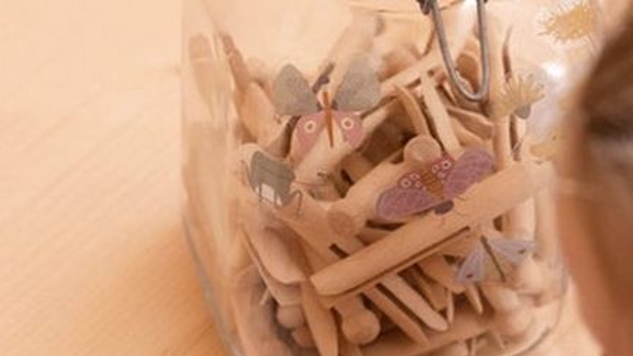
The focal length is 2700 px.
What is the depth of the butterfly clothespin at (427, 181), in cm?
105.2
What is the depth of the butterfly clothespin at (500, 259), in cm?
108.1
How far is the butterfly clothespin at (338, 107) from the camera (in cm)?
103.9
